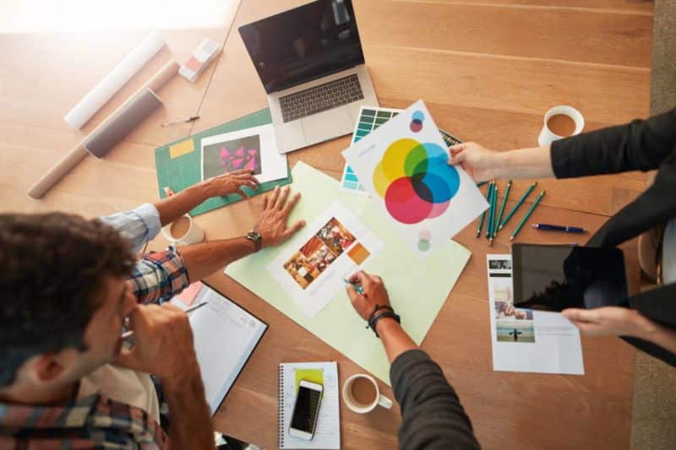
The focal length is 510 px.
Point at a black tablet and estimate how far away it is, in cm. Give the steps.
Location: (568, 277)
Endpoints: (512, 273), (626, 279)
Span in pixels = sqrt((626 - 512)^2 + (279 - 273)^2) = 114 px
Actual span: about 25.9 cm
Depth = focal length * actual span / span in pixels = 510 * 25.9 / 114 = 115.9 cm
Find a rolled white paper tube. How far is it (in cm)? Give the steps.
Location: (114, 81)
Endpoints: (68, 124), (160, 36)
Span in pixels = sqrt((160 - 68)^2 + (124 - 36)^2) = 127 px
Actual span: about 40.6 cm
Depth = focal length * actual span / span in pixels = 510 * 40.6 / 127 = 163.0 cm
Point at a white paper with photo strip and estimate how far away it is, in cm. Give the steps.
Location: (528, 330)
Endpoints: (487, 256), (569, 374)
Span in pixels = sqrt((569 - 487)^2 + (374 - 256)^2) = 144 px
Actual span: about 33.2 cm
Depth = focal length * actual span / span in pixels = 510 * 33.2 / 144 = 117.6 cm
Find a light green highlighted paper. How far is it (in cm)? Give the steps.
Location: (388, 263)
Endpoints: (266, 248), (438, 311)
Span in pixels = sqrt((438 - 266)^2 + (311 - 248)^2) = 183 px
Actual span: about 45.3 cm
Depth = focal length * actual span / span in pixels = 510 * 45.3 / 183 = 126.2 cm
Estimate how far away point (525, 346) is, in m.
1.18
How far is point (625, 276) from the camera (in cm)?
117.7
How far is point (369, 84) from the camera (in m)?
1.46
